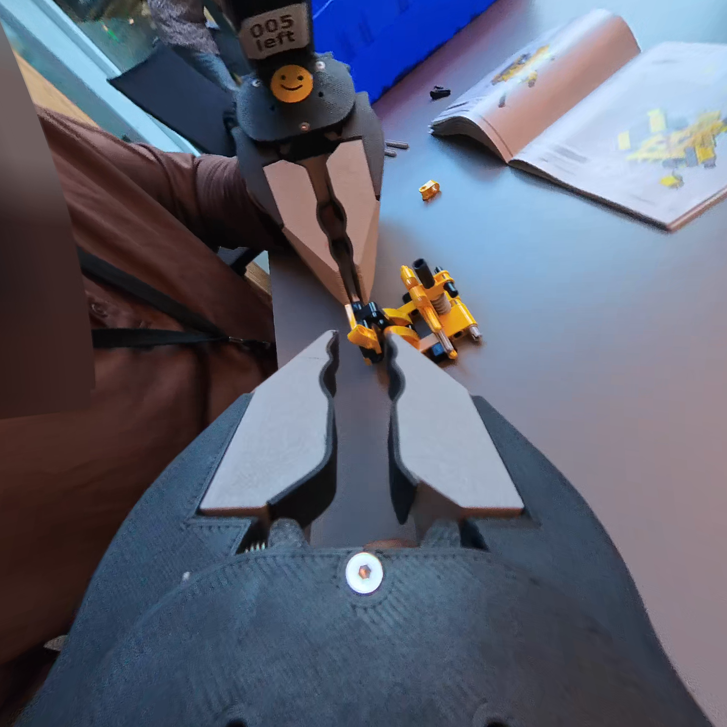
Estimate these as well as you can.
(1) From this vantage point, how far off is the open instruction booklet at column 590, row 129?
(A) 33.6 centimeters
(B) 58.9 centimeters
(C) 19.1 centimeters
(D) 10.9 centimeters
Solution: (C)
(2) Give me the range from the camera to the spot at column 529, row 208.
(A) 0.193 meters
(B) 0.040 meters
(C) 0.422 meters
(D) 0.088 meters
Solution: (A)
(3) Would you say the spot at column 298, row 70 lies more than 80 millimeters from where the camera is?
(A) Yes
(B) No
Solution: (A)
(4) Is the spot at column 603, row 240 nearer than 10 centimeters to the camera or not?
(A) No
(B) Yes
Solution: (A)
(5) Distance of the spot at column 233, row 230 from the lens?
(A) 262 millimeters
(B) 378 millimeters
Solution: (B)
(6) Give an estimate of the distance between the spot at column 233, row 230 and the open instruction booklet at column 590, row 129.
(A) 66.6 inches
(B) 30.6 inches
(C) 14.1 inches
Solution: (C)
